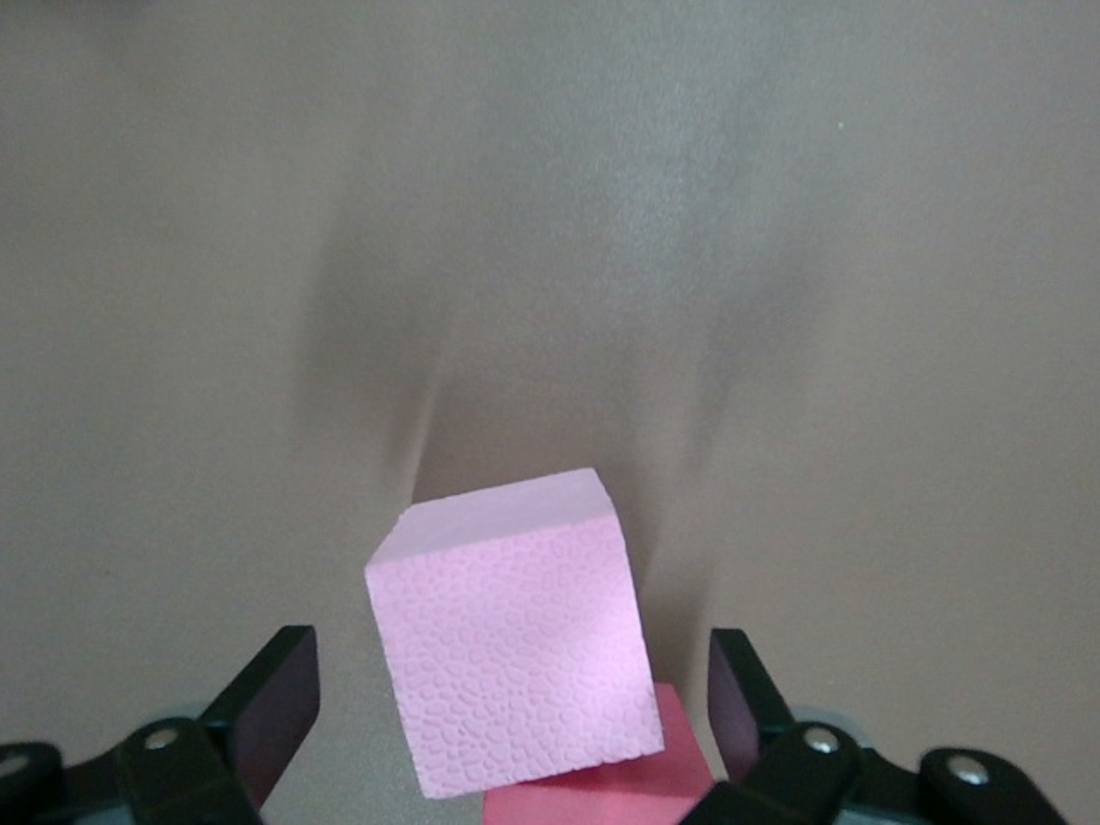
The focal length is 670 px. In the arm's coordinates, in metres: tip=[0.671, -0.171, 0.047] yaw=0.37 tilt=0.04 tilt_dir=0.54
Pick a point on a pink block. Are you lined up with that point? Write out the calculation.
Pink block: pixel (502, 588)
Where the gripper would land: (513, 671)
Error right in the image ≈ -0.001 m
Error up in the image ≈ 0.025 m
Image right, in the arm's axes = (cos(yaw), sin(yaw)) = (cos(0.37), sin(0.37)) = (0.932, 0.362)
Image up, in the arm's axes = (-sin(yaw), cos(yaw)) = (-0.362, 0.932)
Move = error right * image right + error up * image up = -0.001 * (0.932, 0.362) + 0.025 * (-0.362, 0.932) = (-0.010, 0.023) m
Goal = tip + move = (0.671, -0.171) + (-0.010, 0.023) = (0.661, -0.148) m
Length of the move = sqrt((-0.010)^2 + 0.023^2) = 0.025 m
Lined up (within 0.02 m)? 0.025 >= 0.02, so no
